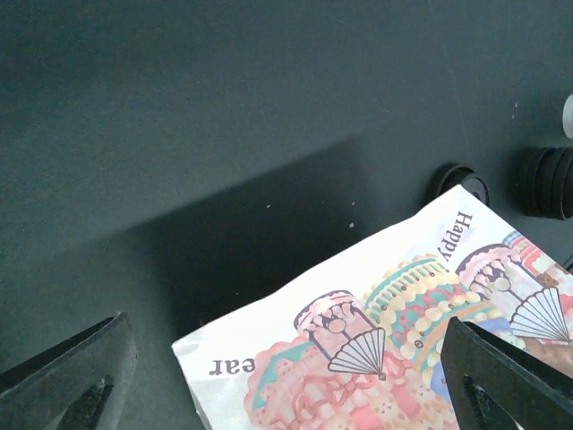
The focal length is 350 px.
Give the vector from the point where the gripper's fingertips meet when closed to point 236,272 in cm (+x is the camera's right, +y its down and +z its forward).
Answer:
(-3.4, 0.3, 13.7)

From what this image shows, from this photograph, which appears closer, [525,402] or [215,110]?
[525,402]

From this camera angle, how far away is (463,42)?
0.343 metres

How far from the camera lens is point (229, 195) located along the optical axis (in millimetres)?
225

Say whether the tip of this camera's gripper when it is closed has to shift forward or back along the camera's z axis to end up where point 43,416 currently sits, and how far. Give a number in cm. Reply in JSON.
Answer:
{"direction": "back", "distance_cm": 3.3}

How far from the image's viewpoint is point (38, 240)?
0.171 m

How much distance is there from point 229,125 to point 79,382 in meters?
0.174

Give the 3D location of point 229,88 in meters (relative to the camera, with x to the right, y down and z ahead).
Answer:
(-0.036, -0.080, 0.217)

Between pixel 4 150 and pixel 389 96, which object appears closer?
pixel 4 150

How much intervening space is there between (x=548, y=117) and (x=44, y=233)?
0.565 meters

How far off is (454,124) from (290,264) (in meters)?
0.227

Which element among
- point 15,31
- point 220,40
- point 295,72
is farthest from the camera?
point 295,72

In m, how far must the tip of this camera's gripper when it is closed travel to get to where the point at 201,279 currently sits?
0.136

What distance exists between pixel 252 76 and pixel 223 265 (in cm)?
12.3

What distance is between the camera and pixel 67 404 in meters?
0.069

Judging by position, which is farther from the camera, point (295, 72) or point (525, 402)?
point (295, 72)

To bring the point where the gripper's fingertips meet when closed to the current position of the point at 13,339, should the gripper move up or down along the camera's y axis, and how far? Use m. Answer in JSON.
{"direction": "down", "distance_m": 0.026}

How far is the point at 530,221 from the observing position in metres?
0.460

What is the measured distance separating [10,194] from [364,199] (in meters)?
0.233

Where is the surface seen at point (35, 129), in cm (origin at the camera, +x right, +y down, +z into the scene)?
(-12.0, -4.2, 16.6)

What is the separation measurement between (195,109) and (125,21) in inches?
2.19

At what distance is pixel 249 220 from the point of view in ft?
0.769

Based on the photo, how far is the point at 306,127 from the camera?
0.252 metres

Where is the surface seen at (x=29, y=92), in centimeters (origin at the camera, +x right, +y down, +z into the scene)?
(-12.1, -5.9, 16.3)

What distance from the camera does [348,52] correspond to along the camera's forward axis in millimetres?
266

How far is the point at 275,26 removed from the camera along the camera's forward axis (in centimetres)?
23.0

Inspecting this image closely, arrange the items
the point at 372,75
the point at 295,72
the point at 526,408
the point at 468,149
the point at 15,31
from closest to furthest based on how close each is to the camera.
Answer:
the point at 526,408 → the point at 15,31 → the point at 295,72 → the point at 372,75 → the point at 468,149
